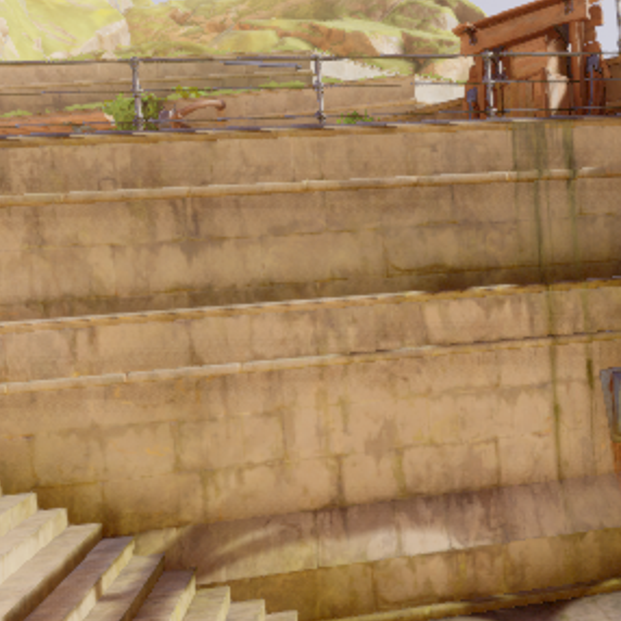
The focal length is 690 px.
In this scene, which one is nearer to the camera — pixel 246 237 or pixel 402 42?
pixel 246 237

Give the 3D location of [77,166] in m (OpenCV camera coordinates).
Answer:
(-2.60, -1.69, 8.81)

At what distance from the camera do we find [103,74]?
18.2 metres

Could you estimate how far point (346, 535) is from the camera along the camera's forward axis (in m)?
8.34

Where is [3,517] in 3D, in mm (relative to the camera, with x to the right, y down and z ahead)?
(-3008, 2102, 7915)

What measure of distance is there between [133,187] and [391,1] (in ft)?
72.5

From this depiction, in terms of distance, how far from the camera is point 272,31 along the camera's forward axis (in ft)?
84.8

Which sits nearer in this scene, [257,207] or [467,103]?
[257,207]

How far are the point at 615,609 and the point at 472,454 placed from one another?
241 cm

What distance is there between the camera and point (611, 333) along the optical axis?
27.0 ft

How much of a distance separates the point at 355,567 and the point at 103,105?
13082 mm

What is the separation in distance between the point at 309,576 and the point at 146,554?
1.86 meters

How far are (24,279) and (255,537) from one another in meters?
3.99

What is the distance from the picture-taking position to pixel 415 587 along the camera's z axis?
812 centimetres

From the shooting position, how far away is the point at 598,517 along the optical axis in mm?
8090

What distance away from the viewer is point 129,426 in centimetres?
865

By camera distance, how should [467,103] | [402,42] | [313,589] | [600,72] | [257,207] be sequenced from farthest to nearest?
[402,42] → [467,103] → [600,72] → [257,207] → [313,589]

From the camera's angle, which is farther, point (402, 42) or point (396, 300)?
point (402, 42)

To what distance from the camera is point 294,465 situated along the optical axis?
8569 millimetres

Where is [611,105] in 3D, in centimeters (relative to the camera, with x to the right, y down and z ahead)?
(438, -302, 946)

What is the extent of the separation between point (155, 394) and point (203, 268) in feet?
5.14

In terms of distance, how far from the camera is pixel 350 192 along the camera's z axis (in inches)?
341

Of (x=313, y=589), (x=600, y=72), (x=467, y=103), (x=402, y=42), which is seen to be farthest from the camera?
(x=402, y=42)
